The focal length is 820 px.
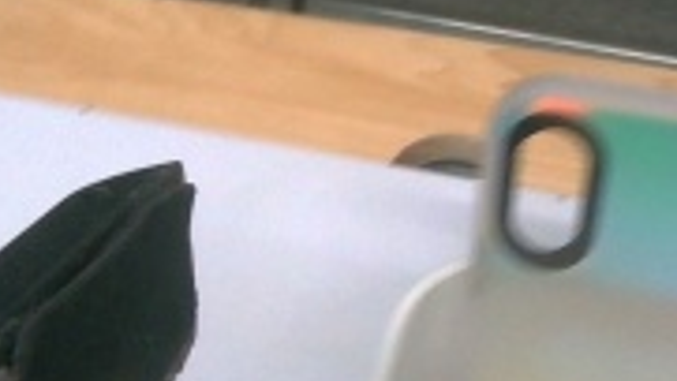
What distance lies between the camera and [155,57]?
40.3 centimetres

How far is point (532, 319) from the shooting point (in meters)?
0.16

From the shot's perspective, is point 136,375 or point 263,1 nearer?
point 136,375

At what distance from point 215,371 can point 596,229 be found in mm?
160

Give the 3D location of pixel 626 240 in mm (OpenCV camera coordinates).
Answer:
(53, 9, 146)

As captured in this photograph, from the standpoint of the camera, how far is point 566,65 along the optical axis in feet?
1.19

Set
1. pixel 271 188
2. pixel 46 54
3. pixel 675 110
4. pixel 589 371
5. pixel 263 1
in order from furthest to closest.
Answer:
pixel 263 1, pixel 46 54, pixel 271 188, pixel 589 371, pixel 675 110

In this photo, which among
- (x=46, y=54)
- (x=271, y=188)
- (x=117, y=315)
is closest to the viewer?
(x=117, y=315)

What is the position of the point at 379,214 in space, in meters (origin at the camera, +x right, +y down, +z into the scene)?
(0.016, 0.009, 0.301)

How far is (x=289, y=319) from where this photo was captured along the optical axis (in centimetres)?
27.9

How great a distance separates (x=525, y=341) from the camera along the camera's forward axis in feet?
0.54

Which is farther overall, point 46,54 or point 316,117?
point 46,54

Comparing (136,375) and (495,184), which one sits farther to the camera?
(495,184)

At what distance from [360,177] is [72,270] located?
241mm

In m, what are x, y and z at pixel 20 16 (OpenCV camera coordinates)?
(-0.159, -0.089, 0.434)

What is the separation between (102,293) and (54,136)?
290mm

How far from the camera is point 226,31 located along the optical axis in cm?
40.8

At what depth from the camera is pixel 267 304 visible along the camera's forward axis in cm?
28.4

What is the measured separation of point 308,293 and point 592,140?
162mm

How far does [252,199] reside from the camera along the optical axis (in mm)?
313

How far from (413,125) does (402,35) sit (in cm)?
6.2

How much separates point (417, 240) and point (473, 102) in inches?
3.57

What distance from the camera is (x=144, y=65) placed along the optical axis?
15.80 inches
